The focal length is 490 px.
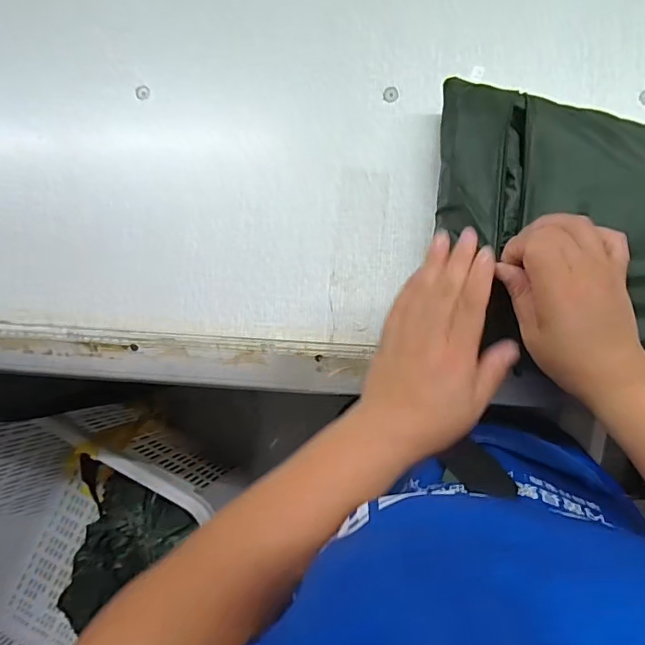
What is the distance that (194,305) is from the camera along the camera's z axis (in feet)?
1.66

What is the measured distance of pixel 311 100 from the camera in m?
0.49

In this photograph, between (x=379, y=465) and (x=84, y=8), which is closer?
(x=379, y=465)

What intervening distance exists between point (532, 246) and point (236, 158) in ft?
1.05

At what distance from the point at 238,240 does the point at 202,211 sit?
0.05 metres

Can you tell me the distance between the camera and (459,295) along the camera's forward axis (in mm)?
330

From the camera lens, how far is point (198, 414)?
1341mm

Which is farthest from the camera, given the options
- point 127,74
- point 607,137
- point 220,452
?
point 220,452

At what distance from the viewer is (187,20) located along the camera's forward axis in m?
0.52

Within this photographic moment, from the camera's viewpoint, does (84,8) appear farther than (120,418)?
No

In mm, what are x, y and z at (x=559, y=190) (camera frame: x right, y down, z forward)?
(187, -104, 370)

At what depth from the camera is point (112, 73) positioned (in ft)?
1.73

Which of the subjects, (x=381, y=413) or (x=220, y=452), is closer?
(x=381, y=413)

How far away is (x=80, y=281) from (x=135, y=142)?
15.3cm

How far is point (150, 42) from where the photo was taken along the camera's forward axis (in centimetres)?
52.3

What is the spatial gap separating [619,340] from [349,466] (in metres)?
0.19

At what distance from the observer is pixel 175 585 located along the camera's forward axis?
11.48 inches

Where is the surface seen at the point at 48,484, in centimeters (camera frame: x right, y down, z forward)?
(-71.3, 42.6, 138.4)

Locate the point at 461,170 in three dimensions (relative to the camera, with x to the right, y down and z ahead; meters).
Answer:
(0.112, -0.121, 0.383)

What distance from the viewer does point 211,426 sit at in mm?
1356

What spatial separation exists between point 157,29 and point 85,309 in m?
0.29

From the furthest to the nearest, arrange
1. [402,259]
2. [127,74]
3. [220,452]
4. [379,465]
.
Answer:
1. [220,452]
2. [127,74]
3. [402,259]
4. [379,465]

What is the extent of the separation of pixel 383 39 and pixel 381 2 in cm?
3.5
